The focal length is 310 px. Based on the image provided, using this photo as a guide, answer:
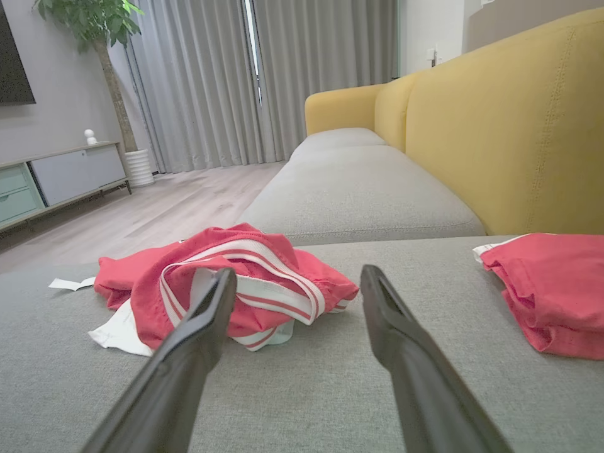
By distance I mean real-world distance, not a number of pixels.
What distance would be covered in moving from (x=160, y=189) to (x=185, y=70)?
1495 mm

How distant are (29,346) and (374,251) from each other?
414 mm

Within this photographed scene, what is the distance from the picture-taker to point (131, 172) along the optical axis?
122.62 inches

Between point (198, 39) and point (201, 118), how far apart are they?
79.8cm

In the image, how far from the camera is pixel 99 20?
2753 millimetres

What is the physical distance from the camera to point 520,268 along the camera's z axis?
26.9cm

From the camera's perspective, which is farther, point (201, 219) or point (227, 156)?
point (227, 156)

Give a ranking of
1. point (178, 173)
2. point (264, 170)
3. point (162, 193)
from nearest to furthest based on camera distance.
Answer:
point (162, 193), point (264, 170), point (178, 173)

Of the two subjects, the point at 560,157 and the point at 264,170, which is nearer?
the point at 560,157

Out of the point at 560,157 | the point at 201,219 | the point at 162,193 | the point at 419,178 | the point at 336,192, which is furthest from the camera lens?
the point at 162,193

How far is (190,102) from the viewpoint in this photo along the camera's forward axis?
3686 mm

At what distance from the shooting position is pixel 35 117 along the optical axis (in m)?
2.395

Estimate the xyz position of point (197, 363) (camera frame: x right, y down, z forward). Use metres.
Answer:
(-0.026, 0.034, 0.073)

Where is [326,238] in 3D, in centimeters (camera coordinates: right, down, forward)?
(5.0, 2.4, 62.6)

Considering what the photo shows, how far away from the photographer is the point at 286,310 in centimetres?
23.6

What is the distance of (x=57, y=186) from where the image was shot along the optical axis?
2169 millimetres

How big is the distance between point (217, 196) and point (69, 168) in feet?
3.609

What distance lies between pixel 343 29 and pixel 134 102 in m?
2.493

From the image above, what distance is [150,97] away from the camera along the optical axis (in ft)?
12.178

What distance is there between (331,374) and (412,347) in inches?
6.90

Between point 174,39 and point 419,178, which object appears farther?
point 174,39

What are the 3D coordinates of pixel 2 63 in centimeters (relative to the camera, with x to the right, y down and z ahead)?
(-208.0, -114.1, 209.0)

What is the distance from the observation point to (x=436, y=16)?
1.948 metres
